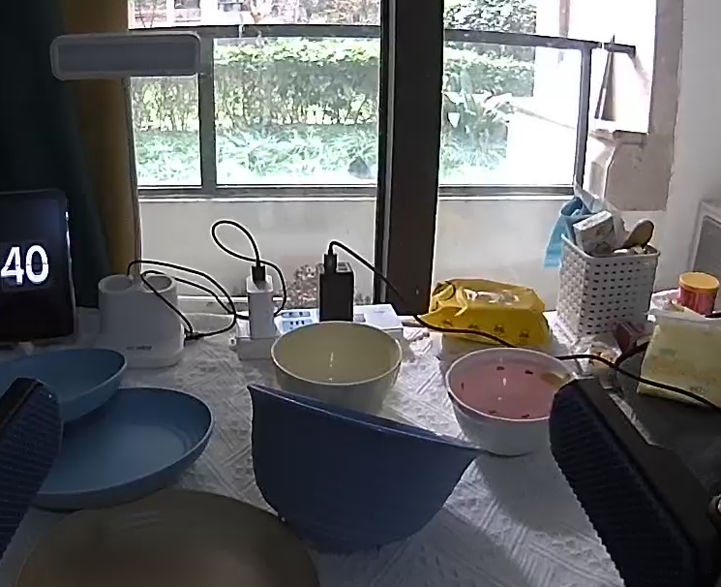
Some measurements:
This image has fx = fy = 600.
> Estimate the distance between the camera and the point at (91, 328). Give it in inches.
26.1
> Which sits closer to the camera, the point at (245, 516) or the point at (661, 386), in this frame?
point at (245, 516)
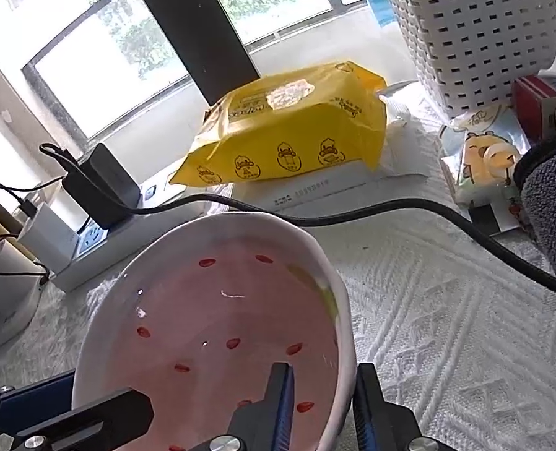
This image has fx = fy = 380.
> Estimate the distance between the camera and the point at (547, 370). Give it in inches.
4.4
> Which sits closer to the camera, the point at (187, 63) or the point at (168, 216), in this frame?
point at (168, 216)
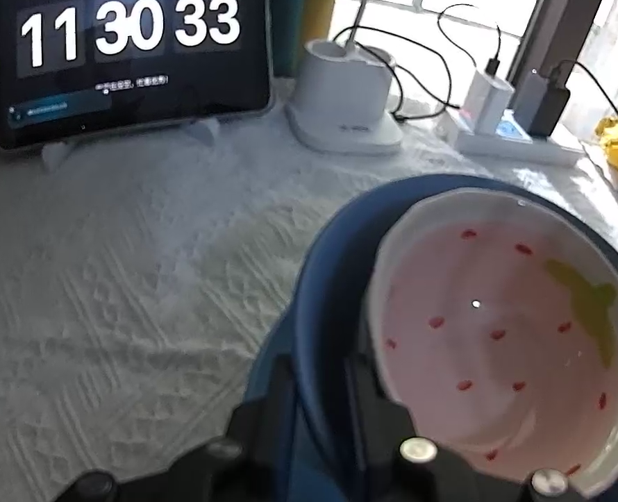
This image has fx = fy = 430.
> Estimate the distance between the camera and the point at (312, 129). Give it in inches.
14.4
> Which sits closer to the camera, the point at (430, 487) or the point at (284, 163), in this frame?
point at (430, 487)
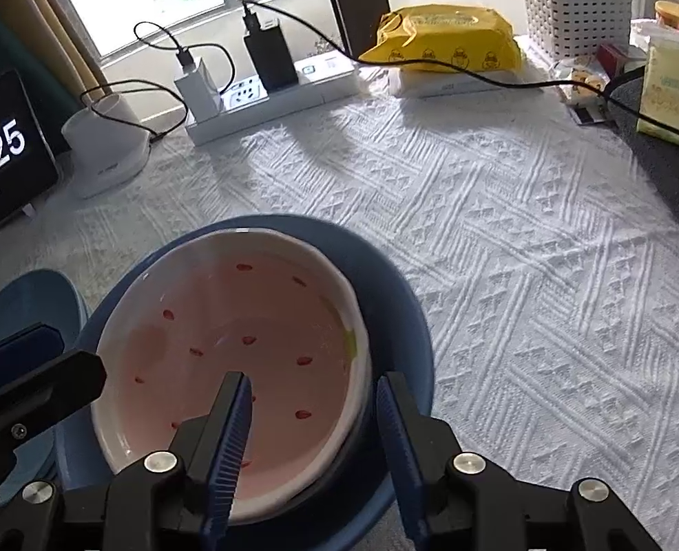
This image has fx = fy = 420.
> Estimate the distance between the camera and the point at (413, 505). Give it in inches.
2.8
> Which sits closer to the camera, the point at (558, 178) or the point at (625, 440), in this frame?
point at (625, 440)
